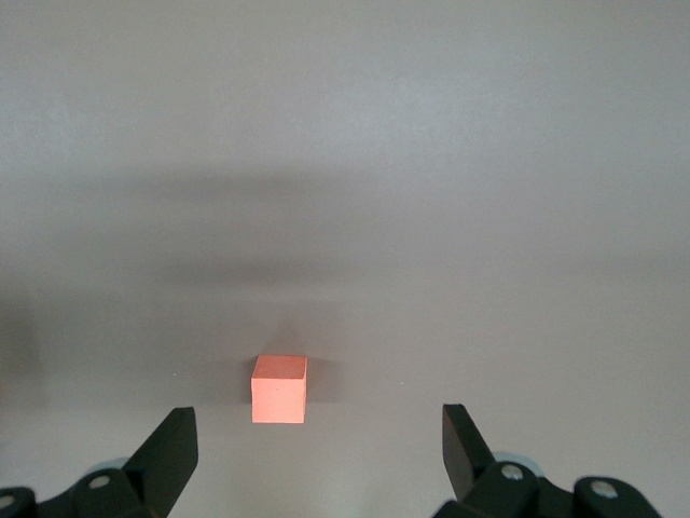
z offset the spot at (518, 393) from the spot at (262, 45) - 5 inches
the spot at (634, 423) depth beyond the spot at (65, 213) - 4 inches
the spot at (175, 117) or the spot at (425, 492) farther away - the spot at (425, 492)
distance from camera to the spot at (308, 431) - 23 inches
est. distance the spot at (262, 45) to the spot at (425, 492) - 25 inches
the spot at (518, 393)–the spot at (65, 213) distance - 24 inches
